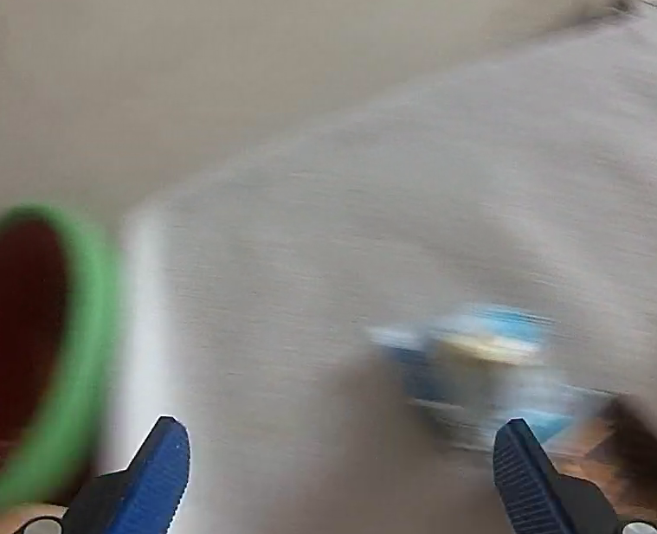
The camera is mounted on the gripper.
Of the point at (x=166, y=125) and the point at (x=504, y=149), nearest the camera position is the point at (x=504, y=149).
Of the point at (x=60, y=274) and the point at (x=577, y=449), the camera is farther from the point at (x=60, y=274).
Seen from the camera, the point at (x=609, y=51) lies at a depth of 316 millimeters.
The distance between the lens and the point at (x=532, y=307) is 240 millimeters.
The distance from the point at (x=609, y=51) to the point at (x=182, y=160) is 479 millimeters.
